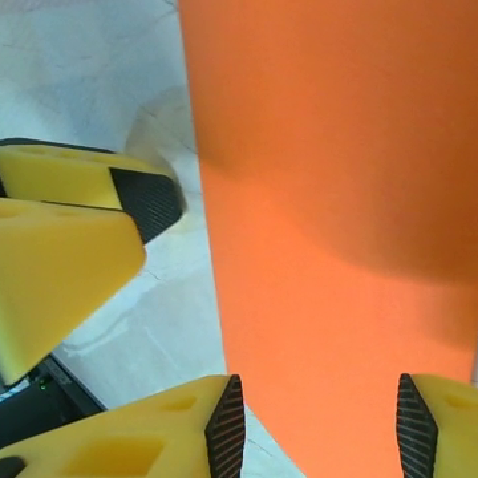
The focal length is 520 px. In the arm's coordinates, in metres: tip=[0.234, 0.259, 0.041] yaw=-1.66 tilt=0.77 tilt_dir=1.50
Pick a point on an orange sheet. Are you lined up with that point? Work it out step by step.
Orange sheet: at (360, 15)
Going straight down, the gripper lands at: (419, 317)
Gap right in the picture ≈ -0.018 m
Gap up in the picture ≈ 0.061 m
Picture right, in the arm's axes = (cos(yaw), sin(yaw)) = (cos(-1.66), sin(-1.66)) = (-0.089, -0.996)
Picture up, in the arm's axes = (-sin(yaw), cos(yaw)) = (0.996, -0.089)
Move = gap right * picture right + gap up * picture up = -0.018 * (-0.089, -0.996) + 0.061 * (0.996, -0.089) = (0.062, 0.012) m
New position = tip + move = (0.234, 0.259) + (0.062, 0.012) = (0.296, 0.271) m
Distance to move = sqrt(0.062^2 + 0.012^2) = 0.063 m
Lined up (within 0.02 m)? 0.063 >= 0.02, so no
